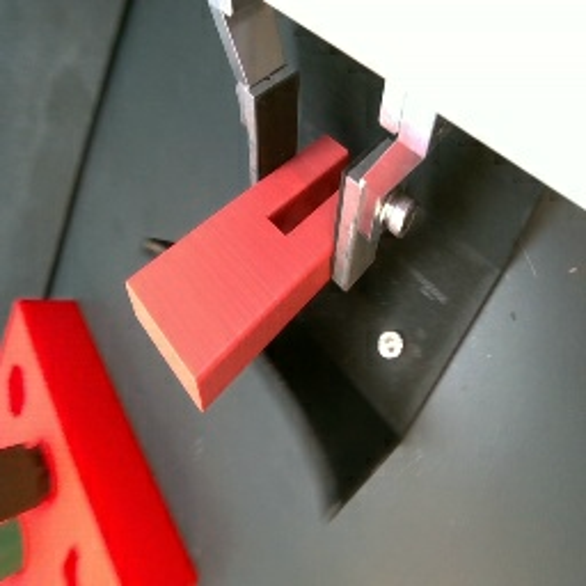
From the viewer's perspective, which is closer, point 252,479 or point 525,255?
point 525,255

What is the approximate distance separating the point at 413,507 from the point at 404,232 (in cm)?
10.9

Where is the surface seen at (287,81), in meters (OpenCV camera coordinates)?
(0.000, -0.063, 0.140)

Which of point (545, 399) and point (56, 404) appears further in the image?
point (56, 404)

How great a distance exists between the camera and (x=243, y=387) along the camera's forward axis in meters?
0.23

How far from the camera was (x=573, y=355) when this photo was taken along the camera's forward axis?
0.454ft

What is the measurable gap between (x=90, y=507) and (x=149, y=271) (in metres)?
0.18

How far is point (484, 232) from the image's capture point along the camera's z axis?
0.14 m

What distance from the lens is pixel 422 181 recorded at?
0.16m

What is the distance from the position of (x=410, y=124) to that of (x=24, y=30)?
342 millimetres

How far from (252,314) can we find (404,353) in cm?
8.3

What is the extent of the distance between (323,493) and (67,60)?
0.34m

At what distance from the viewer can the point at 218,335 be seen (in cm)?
11.3

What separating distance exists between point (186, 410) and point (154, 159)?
15.0 cm

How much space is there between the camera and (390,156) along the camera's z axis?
0.11 metres

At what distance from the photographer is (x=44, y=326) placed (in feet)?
1.01

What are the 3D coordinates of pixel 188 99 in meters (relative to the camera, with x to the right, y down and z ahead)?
(-0.072, -0.109, 0.264)

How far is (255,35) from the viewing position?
130 millimetres

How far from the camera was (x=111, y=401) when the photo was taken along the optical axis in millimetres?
299

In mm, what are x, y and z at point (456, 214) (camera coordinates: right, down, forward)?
(72, -26, 150)

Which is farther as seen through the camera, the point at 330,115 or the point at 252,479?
the point at 252,479

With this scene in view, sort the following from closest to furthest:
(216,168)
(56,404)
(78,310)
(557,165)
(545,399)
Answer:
(557,165) < (545,399) < (216,168) < (56,404) < (78,310)

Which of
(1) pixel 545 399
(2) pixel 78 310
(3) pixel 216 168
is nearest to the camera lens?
(1) pixel 545 399
